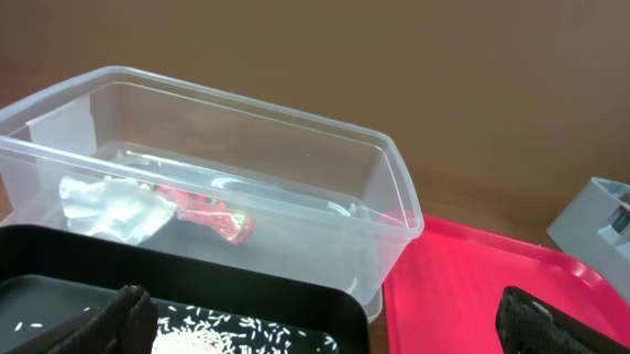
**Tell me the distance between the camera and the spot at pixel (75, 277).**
Approx. 268 mm.

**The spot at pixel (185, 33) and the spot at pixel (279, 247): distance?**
Approx. 422 mm.

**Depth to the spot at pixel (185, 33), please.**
Approx. 543 mm.

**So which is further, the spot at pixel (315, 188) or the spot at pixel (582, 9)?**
The spot at pixel (582, 9).

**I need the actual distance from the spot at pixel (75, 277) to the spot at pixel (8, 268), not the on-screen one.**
Approx. 41 mm.

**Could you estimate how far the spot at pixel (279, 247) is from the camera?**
Approx. 266 mm.

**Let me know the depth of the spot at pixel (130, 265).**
Approx. 263 mm.

